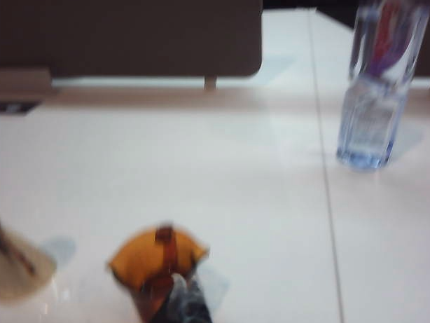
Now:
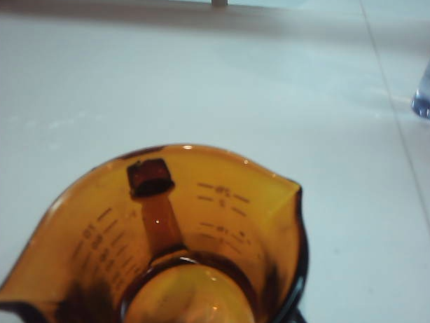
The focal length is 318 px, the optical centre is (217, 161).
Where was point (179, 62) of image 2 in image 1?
[185, 138]
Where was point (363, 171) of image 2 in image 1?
[298, 201]
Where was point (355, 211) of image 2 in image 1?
[291, 224]
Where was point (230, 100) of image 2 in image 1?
[219, 162]
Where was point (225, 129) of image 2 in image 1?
[217, 182]
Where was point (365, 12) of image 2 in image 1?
[315, 85]
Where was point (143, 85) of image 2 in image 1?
[163, 157]
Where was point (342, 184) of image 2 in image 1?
[285, 209]
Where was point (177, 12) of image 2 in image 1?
[181, 98]
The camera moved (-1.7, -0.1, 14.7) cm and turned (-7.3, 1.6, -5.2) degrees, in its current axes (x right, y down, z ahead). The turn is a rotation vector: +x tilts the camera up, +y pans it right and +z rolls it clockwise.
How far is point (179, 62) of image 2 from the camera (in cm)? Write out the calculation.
In image 1: (185, 138)
Lens distortion: small
Without the rotation = (185, 138) rotated by (7.3, -1.6, 5.2) degrees = (179, 93)
Disparity in y = 93 - 62 = 31 px
Pixels from centre = 93 - 161 = -68 px
Depth = (focal length × move down - pixels from centre × move ahead) / disparity = (318 × (-0.1) - (-68) × 14.7) / 31 = (-31.8 - (-999.6)) / 31 = 967.8 / 31 = 31.2 cm
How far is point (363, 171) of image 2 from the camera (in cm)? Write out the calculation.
In image 1: (298, 201)
Lens distortion: small
Without the rotation = (298, 201) rotated by (7.3, -1.6, 5.2) degrees = (286, 167)
Disparity in x = 286 - 363 = -77 px
Pixels from centre = 286 - 217 = 69 px
Depth = (focal length × move right - pixels from centre × move ahead) / disparity = (318 × (-1.7) - 69 × 14.7) / (-77) = (-540.6 - 1014.3) / (-77) = -1554.9 / (-77) = 20.2 cm
